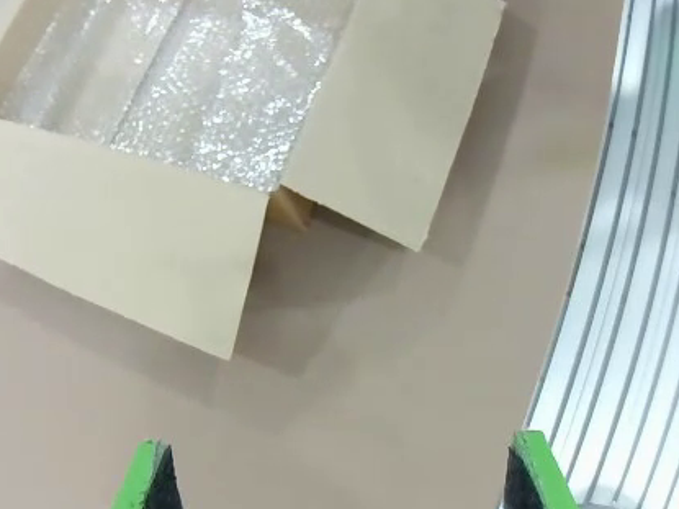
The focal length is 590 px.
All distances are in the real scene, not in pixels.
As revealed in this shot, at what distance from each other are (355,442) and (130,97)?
39.9 centimetres

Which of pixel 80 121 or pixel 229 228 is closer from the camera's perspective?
pixel 229 228

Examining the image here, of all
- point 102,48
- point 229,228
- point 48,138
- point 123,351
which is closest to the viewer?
point 229,228

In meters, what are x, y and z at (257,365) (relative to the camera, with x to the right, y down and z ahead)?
(-0.069, 0.093, 0.489)

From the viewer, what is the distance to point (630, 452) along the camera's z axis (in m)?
0.546

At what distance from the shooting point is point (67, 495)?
1.608ft

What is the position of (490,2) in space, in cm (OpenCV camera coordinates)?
(13.1, -22.1, 47.6)

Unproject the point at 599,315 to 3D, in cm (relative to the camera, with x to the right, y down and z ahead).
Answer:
(27.5, 6.1, 58.3)

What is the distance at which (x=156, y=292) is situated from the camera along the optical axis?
44.7cm

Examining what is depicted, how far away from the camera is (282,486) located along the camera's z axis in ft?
1.515

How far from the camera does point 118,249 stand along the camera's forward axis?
0.453m

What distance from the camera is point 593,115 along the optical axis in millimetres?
485

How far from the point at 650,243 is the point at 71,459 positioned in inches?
25.03

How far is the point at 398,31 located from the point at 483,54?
8.1 cm

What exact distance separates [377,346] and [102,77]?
15.08 inches

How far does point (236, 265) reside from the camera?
0.426 metres

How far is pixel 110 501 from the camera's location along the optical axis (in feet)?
1.587

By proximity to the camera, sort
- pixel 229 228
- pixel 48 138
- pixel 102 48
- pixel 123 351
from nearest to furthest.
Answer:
pixel 229 228
pixel 48 138
pixel 123 351
pixel 102 48

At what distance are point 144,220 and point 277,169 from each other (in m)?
0.127

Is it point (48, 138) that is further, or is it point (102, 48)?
point (102, 48)

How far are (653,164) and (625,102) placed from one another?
0.267 feet

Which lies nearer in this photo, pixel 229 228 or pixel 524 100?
pixel 229 228

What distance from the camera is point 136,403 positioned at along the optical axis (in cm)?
49.9
